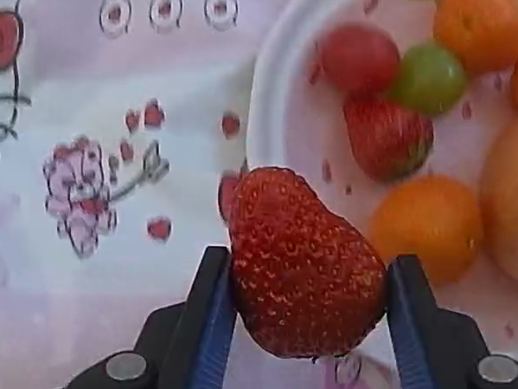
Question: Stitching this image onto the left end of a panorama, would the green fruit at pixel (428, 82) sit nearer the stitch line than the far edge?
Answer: yes

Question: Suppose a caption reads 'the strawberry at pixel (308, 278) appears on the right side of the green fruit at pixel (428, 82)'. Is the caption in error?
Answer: yes

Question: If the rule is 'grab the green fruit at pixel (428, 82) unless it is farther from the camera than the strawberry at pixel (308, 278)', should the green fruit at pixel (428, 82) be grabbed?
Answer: no

